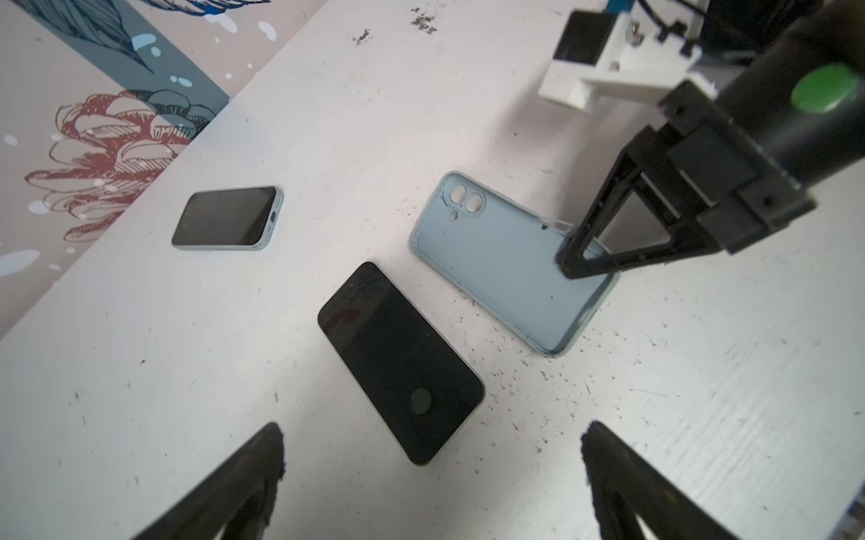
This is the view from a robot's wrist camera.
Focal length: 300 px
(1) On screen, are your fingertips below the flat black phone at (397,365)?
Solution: yes
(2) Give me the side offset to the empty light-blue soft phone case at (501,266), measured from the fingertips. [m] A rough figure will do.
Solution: 0.06 right
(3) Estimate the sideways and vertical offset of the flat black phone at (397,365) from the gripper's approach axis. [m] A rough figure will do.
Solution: 0.02 left, 0.08 down
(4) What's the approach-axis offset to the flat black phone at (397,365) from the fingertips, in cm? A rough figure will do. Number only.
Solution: 12
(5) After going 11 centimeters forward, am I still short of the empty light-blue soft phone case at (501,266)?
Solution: yes
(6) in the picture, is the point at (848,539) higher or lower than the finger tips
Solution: lower
